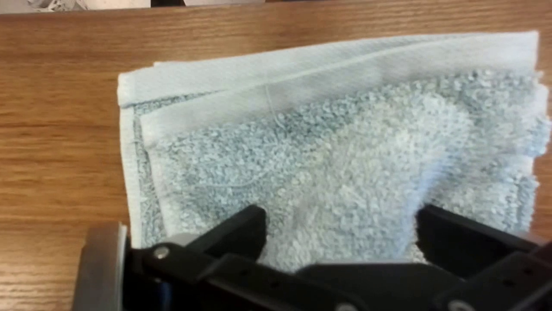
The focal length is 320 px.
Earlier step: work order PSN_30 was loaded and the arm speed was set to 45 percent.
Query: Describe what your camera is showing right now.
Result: A folded, pale grey-blue terry towel lies on a brown wood-grain surface, with the black fingers of my gripper at the bottom of the view.
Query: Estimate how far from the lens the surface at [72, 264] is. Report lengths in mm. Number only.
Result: 143
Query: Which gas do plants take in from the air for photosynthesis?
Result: Carbon dioxide
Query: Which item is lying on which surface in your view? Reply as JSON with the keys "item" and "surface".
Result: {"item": "towel", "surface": "wooden table"}
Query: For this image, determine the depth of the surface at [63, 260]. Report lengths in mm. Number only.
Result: 144
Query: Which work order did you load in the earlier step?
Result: The work order I loaded was PSN_30.
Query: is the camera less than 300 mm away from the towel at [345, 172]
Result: Yes.
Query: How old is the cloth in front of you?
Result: I can't tell the cloth's age from a photo.
